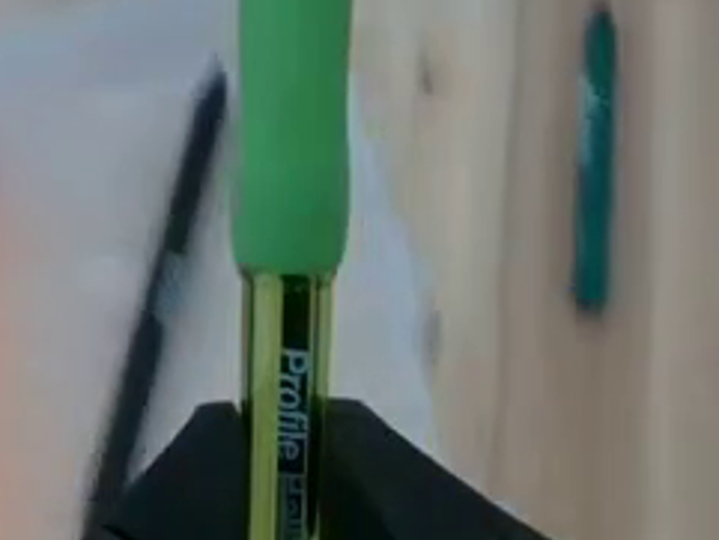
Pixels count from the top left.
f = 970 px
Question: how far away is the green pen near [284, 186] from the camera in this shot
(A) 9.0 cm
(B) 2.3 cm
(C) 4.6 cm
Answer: A

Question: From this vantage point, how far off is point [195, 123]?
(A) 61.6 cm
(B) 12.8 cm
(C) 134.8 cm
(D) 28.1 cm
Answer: D

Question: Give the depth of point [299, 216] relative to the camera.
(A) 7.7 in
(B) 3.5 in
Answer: B

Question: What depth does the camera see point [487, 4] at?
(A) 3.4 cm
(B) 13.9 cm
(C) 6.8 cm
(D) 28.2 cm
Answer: D

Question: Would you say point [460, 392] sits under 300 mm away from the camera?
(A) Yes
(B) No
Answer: A

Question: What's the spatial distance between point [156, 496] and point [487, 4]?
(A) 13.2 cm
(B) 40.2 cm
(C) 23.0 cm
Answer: C

